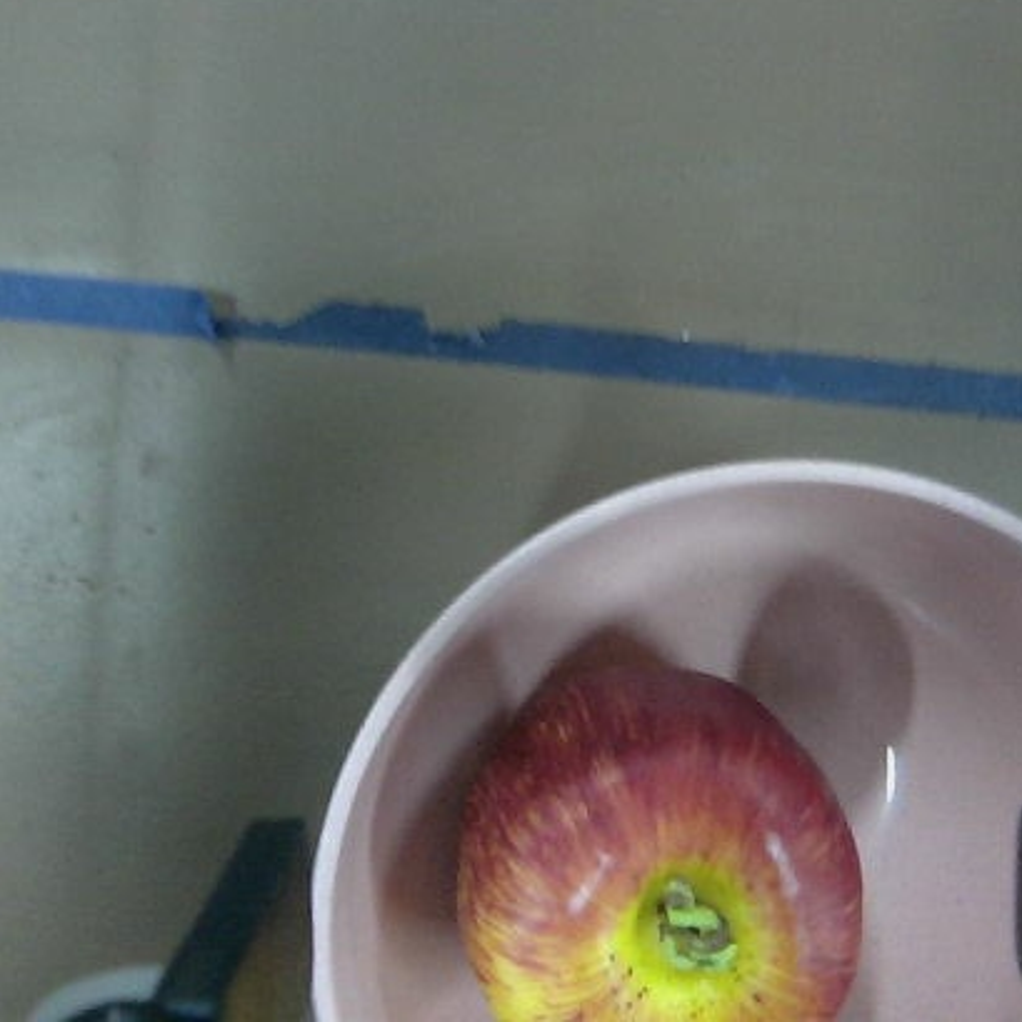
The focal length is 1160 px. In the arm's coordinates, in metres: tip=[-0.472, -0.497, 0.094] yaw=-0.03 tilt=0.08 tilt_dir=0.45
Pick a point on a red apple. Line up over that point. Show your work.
Red apple: at (660, 870)
Spot straight below the gripper: (629, 771)
Error right in the image ≈ 0.004 m
Error up in the image ≈ -0.016 m
Image right, in the arm's axes = (cos(yaw), sin(yaw)) = (cos(-0.03), sin(-0.03)) = (1.000, -0.030)
Image up, in the arm's axes = (-sin(yaw), cos(yaw)) = (0.030, 1.000)
Move = error right * image right + error up * image up = 0.004 * (1.000, -0.030) + (-0.016) * (0.030, 1.000) = (0.004, -0.016) m
Goal = tip + move = (-0.472, -0.497) + (0.004, -0.016) = (-0.468, -0.513) m
Length of the move = sqrt(0.004^2 + (-0.016)^2) = 0.016 m
Lined up before moving (within 0.02 m)? 0.016 < 0.02, so yes
